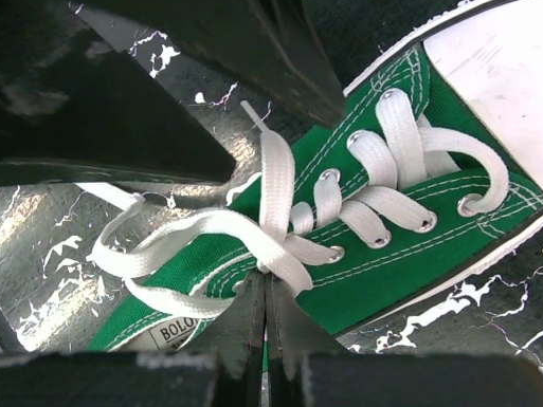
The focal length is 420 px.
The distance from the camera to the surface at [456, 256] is 15.8 cm.
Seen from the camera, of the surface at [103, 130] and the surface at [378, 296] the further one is the surface at [378, 296].
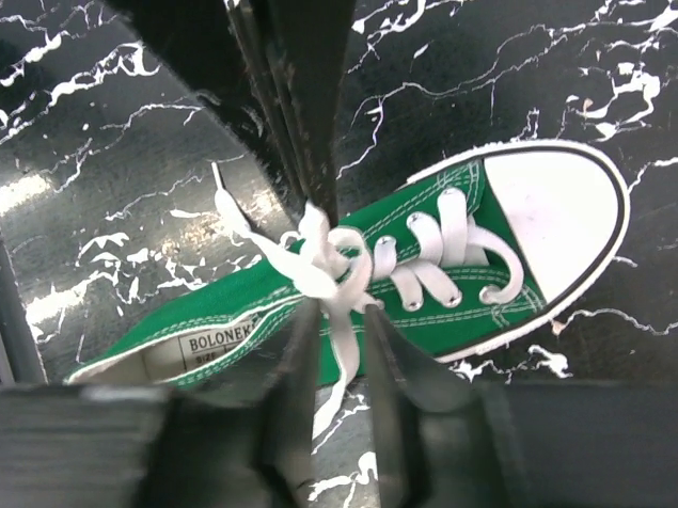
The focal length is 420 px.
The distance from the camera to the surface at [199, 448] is 4.9 cm.
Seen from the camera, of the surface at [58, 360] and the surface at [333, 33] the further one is the surface at [58, 360].
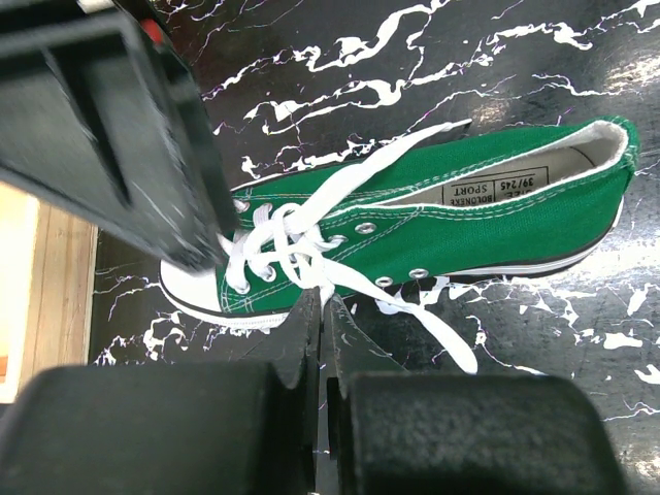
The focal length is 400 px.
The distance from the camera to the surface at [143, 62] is 11.0 cm.
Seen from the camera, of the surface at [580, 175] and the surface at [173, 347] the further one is the surface at [173, 347].
